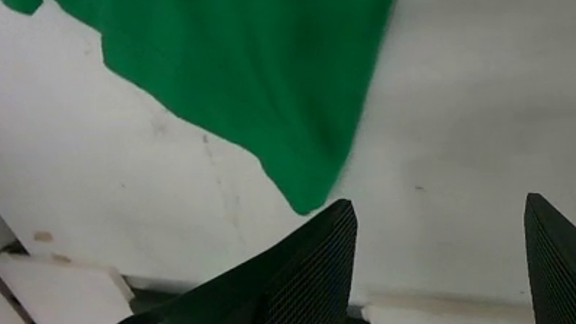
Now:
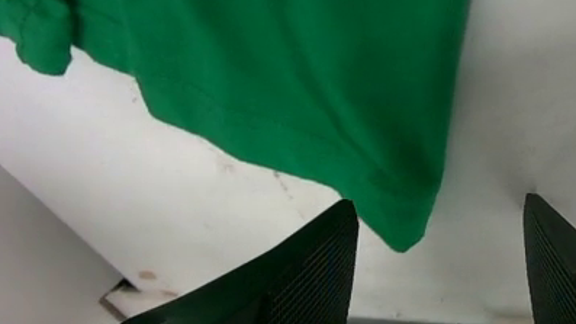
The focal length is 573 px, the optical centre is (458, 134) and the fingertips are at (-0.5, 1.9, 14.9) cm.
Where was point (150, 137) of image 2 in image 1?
[94, 87]
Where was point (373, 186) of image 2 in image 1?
[290, 154]
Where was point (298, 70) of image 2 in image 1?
[247, 47]
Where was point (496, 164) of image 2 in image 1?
[390, 145]
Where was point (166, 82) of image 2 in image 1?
[128, 39]
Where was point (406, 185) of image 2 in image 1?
[319, 156]
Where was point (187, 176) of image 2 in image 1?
[119, 130]
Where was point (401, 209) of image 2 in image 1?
[310, 177]
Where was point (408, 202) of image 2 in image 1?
[317, 171]
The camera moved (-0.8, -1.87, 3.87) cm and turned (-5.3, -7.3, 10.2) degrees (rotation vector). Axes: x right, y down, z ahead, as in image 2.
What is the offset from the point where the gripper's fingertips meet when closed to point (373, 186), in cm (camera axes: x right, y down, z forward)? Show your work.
Match in image 1: (290, 154)
Lens distortion: small
Without the rotation = (290, 154) rotated by (5.3, 7.3, -10.2) degrees = (368, 124)
Shift in y = 124 − 186 = -62 px
Pixels from centre = 124 − 134 = -10 px
Depth = (focal length × move down − pixels from centre × move ahead) ÷ shift = (573 × (-1.87) − (-10) × 3.87) ÷ (-62) = (-1071.51 − (-38.7)) ÷ (-62) = -1032.81 ÷ (-62) = 16.7 cm
Right of the camera = (x − centre x) × depth ÷ focal length = (373 − 458) × 16.7 ÷ 573 = -2.5 cm
Down from the camera = (y − centre y) × depth ÷ focal length = (186 − 134) × 16.7 ÷ 573 = 1.5 cm
Offset = (right, down, depth) − fingertips = (-2.5, 1.5, 16.7) − (-0.5, 1.9, 14.9) = (-2.0, -0.4, 1.8) cm
Would the fingertips close on that exact spot? maybe
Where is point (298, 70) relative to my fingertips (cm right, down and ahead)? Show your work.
Match in image 1: (247, 47)
Lens distortion: small
Without the rotation = (247, 47) rotated by (5.3, 7.3, -10.2) degrees = (308, 28)
Shift in y = 28 − 70 = -42 px
Pixels from centre = 28 − 134 = -106 px
Depth = (focal length × move down − pixels from centre × move ahead) ÷ shift = (573 × (-1.87) − (-106) × 3.87) ÷ (-42) = (-1071.51 − (-410.22)) ÷ (-42) = -661.29 ÷ (-42) = 15.7 cm
Right of the camera = (x − centre x) × depth ÷ focal length = (298 − 458) × 15.7 ÷ 573 = -4.4 cm
Down from the camera = (y − centre y) × depth ÷ focal length = (70 − 134) × 15.7 ÷ 573 = -1.8 cm
Offset = (right, down, depth) − fingertips = (-4.4, -1.8, 15.7) − (-0.5, 1.9, 14.9) = (-3.9, -3.7, 0.8) cm
Would the fingertips close on that exact spot? no
